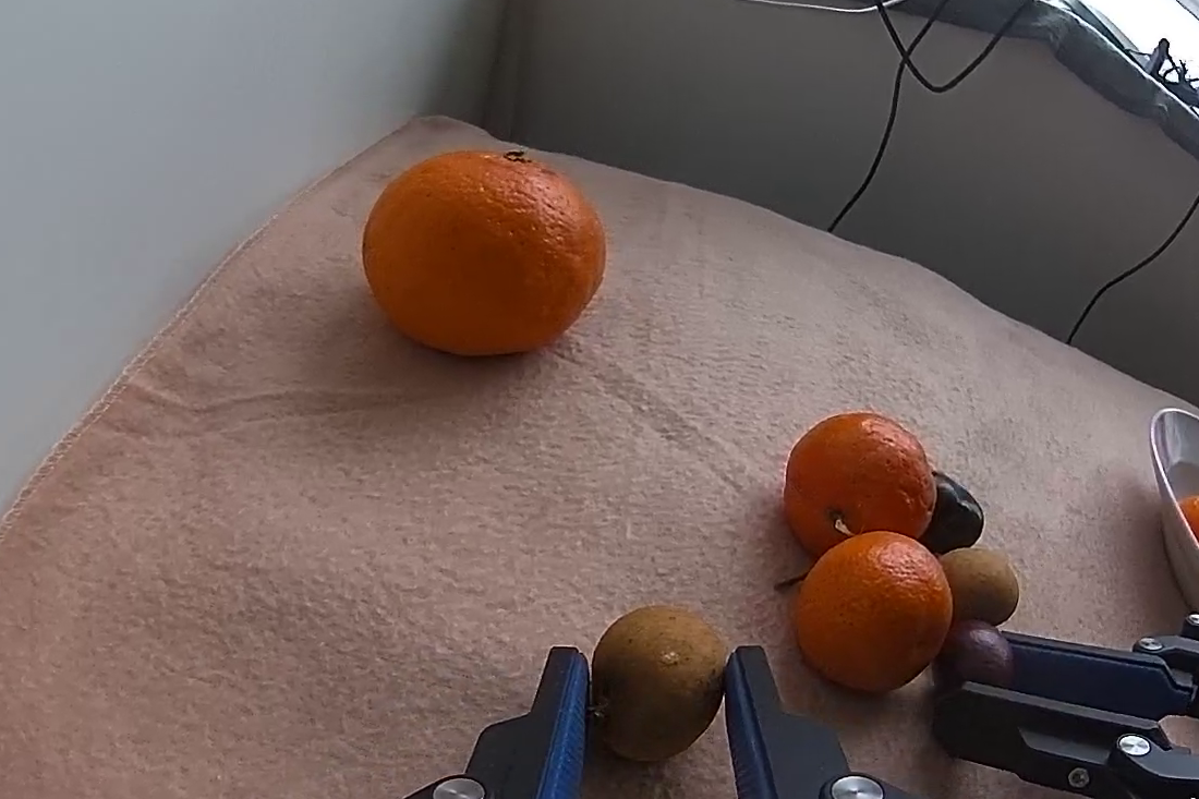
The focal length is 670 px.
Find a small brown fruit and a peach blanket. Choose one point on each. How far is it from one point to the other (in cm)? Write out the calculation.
Small brown fruit: pixel (658, 681), depth ≈ 11.2 cm
Peach blanket: pixel (235, 556), depth ≈ 12.3 cm
Gap across the image ≈ 9.2 cm
Depth gap = 12.3 − 11.2 = 1.1 cm
Distance = √(gap across the image² + depth gap²) = √(9.2² + 1.1²) = 9.3 cm
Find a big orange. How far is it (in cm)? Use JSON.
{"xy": [484, 251], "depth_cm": 16.1}
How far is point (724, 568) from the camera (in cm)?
16.2
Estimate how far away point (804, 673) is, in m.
0.147
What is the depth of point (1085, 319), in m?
0.467
